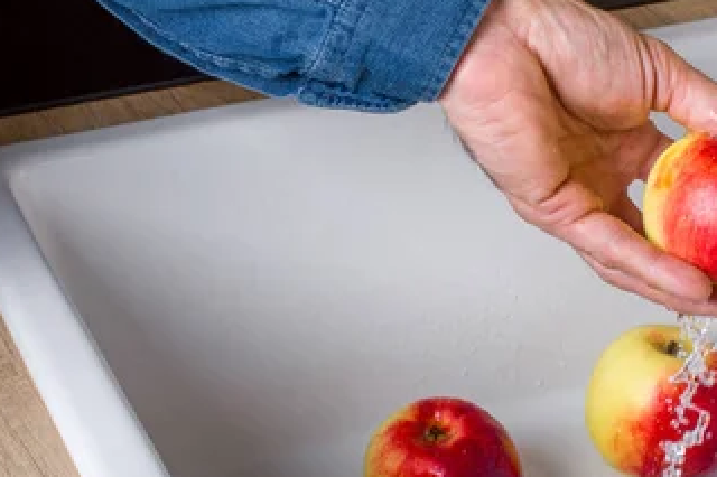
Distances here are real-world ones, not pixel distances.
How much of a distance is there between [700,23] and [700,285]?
27 centimetres

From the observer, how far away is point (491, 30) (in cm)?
87

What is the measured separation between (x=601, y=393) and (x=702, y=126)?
0.58ft

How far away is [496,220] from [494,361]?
84 millimetres

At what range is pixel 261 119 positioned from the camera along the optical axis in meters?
1.01

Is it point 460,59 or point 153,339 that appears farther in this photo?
point 153,339

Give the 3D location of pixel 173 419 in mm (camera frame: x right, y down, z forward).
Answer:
(-104, 102, 1021)

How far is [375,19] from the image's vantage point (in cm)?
83

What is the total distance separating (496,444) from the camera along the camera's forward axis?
0.94 metres

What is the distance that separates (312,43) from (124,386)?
26 centimetres

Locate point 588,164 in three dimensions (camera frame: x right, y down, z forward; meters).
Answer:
(0.12, -0.04, 0.94)

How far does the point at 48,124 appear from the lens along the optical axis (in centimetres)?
102

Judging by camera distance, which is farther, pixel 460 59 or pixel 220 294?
pixel 220 294

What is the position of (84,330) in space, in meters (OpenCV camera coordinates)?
(-0.12, 0.04, 0.81)

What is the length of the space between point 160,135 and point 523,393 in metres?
0.27

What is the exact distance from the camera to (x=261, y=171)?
3.32ft

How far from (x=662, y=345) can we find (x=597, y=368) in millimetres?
40

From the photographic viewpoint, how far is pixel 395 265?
1058 millimetres

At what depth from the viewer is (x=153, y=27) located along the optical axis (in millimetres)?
883

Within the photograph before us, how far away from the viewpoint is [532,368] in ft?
3.54
